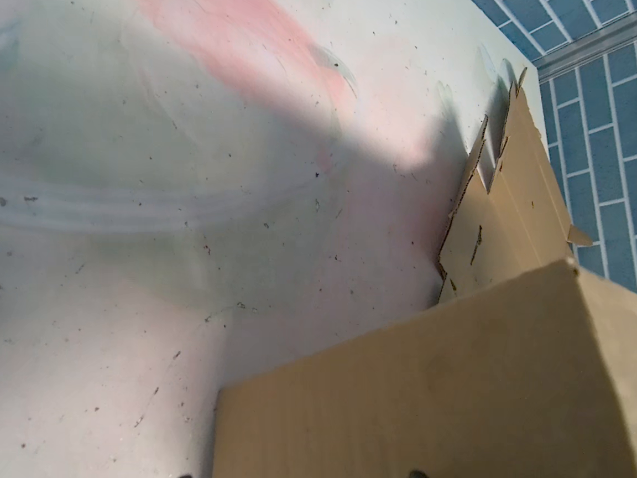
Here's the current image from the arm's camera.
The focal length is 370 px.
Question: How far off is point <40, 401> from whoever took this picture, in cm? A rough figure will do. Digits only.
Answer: 13

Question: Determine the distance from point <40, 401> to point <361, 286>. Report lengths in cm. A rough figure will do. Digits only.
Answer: 20

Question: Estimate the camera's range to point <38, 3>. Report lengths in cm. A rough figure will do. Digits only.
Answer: 16

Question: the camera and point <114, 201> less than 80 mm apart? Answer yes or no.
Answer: No.

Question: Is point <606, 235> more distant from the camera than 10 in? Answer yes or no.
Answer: Yes.

